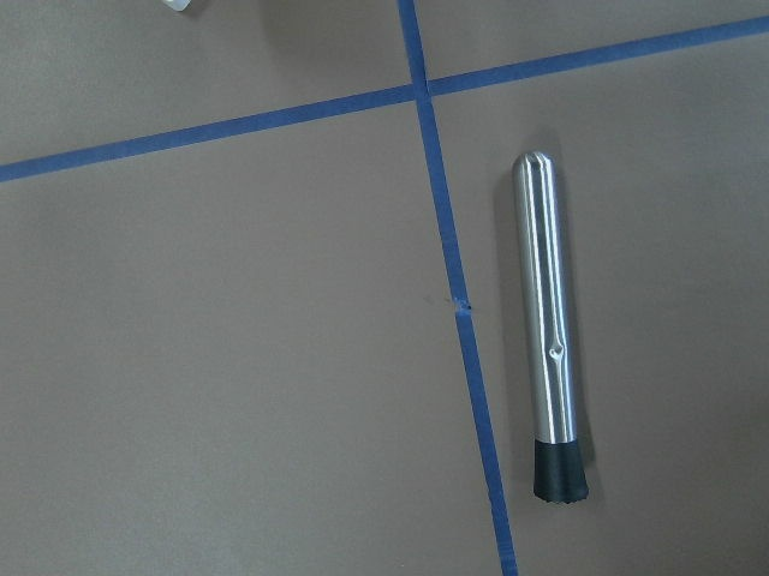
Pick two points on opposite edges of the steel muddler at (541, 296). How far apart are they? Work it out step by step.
True span ≈ 21.1 cm
Edges: (527, 152), (562, 501)
Span in the image = sqrt((562 - 527)^2 + (501 - 152)^2) = 351 px
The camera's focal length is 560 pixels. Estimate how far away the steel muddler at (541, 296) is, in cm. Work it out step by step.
Depth = focal length * true span / span in the image = 560 * 21.1 / 351 = 33.7 cm
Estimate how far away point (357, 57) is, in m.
0.340
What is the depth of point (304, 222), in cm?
34.8
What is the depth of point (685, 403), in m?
0.352
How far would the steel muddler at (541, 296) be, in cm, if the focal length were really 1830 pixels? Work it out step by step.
Depth = focal length * true span / span in the image = 1830 * 21.1 / 351 = 110.0 cm
